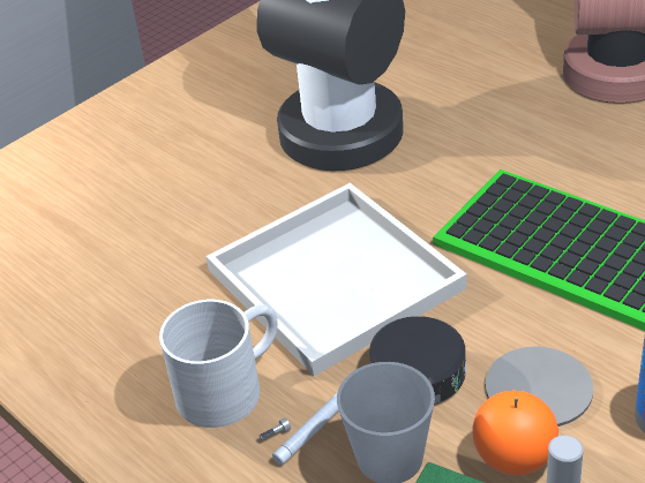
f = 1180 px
<question>How far is the keyboard at (608,259) from the surface at (239,392)? Report lengths in cm.</question>
<answer>38</answer>
<question>Distance from camera: which is greater, the tray at (336,276) or the cup at (387,409)?</question>
<answer>tray</answer>
<question>Please estimate how far the tray at (336,276) lies from the mug at (224,377). Report lengths in cm.</question>
<answer>21</answer>
<question>What's the straight distance from the cup at (387,409) over to the surface at (203,140)? Report lengths in cm.</question>
<answer>50</answer>
<question>How far is the surface at (66,278) from me, looking through this camera? Report lengths in cm.</question>
<answer>122</answer>
<question>Do you think the surface at (517,228) or the mug at (224,377) is closer to the camera?</question>
<answer>mug at (224,377)</answer>
<question>Tell me how far into the scene the surface at (239,392) sits, measured from the camera. Report lengths in cm.</question>
<answer>103</answer>
<question>What distance is there between the surface at (286,327) and the surface at (337,138)? Report lengths in cm.</question>
<answer>28</answer>
